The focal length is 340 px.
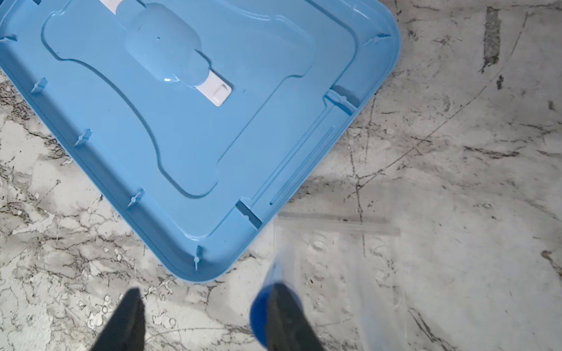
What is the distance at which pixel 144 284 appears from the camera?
10.65 inches

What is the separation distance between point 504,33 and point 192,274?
0.899 feet

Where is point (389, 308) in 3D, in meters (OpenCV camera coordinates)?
(0.067, 0.079, 0.262)

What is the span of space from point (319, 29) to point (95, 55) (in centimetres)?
20.3

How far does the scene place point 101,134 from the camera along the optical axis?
0.892ft

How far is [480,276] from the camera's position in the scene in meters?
0.26

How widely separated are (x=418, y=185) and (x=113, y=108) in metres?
0.25

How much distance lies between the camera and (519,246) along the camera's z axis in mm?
262

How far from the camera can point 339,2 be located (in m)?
0.27

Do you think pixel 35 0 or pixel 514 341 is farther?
pixel 35 0

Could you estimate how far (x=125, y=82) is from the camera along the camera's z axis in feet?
0.90

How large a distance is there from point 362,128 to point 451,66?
0.239 feet

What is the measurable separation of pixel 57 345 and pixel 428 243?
29.7 cm

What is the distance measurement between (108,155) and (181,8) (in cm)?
13.9

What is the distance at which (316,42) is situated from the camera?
10.42 inches

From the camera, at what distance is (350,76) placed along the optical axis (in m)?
0.26

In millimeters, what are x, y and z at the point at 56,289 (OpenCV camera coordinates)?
(-194, 95, 274)

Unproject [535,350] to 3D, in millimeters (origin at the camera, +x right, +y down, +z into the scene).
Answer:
(144, 92, 259)

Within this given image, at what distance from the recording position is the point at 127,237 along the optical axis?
0.27m

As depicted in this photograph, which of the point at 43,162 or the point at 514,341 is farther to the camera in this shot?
the point at 43,162
